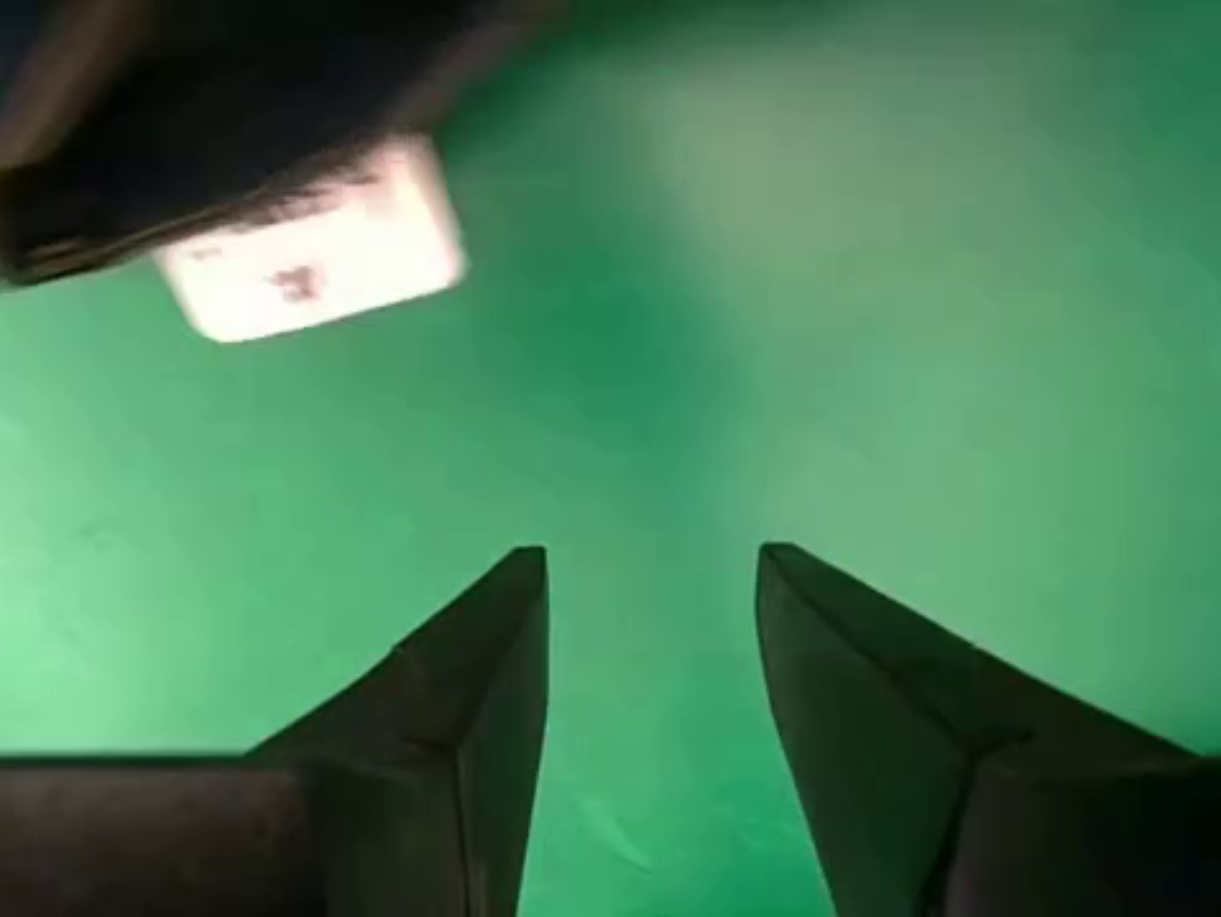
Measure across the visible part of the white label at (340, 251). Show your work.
True size ≈ 5.9 cm
Opposite edges: (192, 321), (449, 200)
Size in pixels = √((449 − 192)² + (321 − 200)²) = 284 px
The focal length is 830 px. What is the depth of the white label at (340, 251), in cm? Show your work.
Distance from the camera = focal length × true size / size in pixels = 830 × 5.9 / 284 = 17.2 cm
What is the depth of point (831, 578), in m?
0.092
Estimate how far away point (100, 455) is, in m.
0.180
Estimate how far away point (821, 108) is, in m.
0.157
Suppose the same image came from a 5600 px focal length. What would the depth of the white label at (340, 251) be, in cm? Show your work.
Distance from the camera = focal length × true size / size in pixels = 5600 × 5.9 / 284 = 116.3 cm
